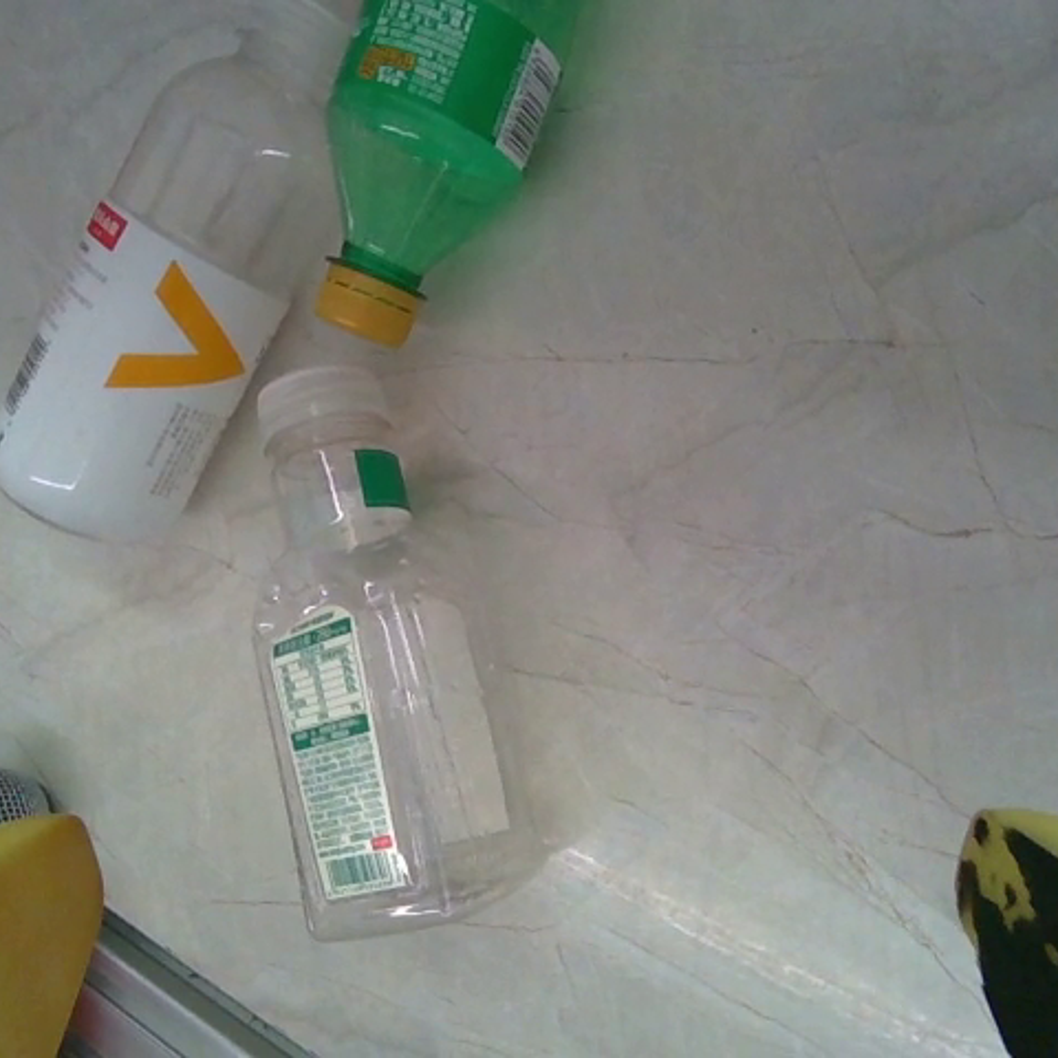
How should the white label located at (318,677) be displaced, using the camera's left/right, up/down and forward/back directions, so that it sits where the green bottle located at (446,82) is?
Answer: Right by 3.4 cm / up by 15.9 cm / back by 0.3 cm.
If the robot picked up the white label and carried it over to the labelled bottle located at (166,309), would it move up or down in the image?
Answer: Up.
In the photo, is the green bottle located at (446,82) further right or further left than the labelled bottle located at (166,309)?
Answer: Right.
